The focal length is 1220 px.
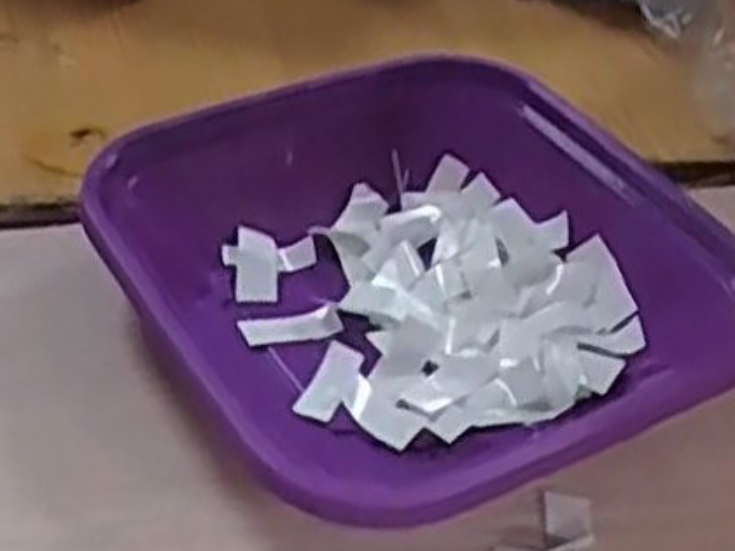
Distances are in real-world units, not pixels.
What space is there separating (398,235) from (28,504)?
6.42 inches

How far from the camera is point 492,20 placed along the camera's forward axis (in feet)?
1.916

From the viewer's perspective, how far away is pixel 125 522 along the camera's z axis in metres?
0.343

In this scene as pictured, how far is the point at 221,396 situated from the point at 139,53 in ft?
0.705

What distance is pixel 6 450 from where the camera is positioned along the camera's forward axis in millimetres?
360

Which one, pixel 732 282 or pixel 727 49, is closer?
pixel 732 282

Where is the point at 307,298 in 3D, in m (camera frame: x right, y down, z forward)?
(-0.021, 0.008, 0.416)

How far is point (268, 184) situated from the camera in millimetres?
434

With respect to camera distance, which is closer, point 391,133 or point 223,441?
point 223,441

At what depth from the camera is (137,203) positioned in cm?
40.4

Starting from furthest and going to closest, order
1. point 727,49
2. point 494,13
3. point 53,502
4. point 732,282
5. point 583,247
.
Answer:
point 494,13, point 727,49, point 583,247, point 732,282, point 53,502

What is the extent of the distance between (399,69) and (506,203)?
0.063 m

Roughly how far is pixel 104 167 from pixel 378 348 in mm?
108

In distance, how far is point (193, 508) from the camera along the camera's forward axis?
348 mm

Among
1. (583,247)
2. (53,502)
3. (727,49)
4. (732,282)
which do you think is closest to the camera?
(53,502)

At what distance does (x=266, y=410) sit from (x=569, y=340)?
0.343ft

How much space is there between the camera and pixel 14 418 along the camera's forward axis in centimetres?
36.8

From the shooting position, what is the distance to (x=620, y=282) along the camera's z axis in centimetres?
42.1

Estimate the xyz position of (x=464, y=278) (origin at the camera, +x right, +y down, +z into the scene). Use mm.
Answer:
(34, 1, 430)

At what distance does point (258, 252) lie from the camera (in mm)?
427

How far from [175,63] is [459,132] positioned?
0.140m

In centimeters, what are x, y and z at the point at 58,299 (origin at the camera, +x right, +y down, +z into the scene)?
(-10.4, 0.8, 40.6)

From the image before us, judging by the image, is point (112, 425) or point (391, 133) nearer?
point (112, 425)
